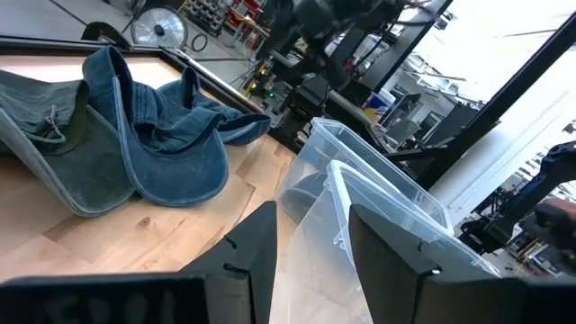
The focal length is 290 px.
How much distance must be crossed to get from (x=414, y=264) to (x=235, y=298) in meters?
0.039

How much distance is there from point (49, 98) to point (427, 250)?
237 mm

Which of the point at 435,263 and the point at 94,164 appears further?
the point at 94,164

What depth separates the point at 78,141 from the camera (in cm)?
18.8

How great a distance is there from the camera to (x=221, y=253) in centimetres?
6.7

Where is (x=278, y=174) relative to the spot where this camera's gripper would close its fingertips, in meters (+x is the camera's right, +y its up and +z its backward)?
(-0.026, 0.006, -0.286)

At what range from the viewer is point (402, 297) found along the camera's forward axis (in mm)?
68

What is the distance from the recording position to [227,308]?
4.6 centimetres

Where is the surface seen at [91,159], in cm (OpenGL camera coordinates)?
(-12.9, 0.3, -18.7)

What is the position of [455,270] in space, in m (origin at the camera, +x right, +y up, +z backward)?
(0.035, -0.022, -0.061)

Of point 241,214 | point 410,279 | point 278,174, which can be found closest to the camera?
point 410,279

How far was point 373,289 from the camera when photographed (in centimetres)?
8.4

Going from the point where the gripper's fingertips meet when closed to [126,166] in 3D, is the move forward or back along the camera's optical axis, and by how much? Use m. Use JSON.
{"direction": "forward", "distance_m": 0.073}

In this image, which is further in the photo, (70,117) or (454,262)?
(70,117)

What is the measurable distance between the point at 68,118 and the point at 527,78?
0.746 metres

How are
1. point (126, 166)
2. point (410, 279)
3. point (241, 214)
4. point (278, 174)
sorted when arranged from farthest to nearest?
point (278, 174) → point (241, 214) → point (126, 166) → point (410, 279)

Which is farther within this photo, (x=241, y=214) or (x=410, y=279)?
(x=241, y=214)

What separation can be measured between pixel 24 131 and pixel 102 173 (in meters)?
0.044

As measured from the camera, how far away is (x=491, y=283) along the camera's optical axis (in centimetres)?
4.1

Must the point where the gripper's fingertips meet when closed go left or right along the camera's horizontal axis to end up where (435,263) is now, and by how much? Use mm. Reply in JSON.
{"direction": "right", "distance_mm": 22}

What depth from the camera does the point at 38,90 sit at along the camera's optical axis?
19.7cm

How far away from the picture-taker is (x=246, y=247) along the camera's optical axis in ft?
0.231

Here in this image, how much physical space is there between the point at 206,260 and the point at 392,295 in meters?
0.046

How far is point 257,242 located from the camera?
7.3 cm

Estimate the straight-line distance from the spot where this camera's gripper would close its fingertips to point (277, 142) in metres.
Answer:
0.375

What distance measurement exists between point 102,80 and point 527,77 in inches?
28.52

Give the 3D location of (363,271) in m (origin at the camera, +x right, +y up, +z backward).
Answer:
(0.023, -0.033, -0.091)
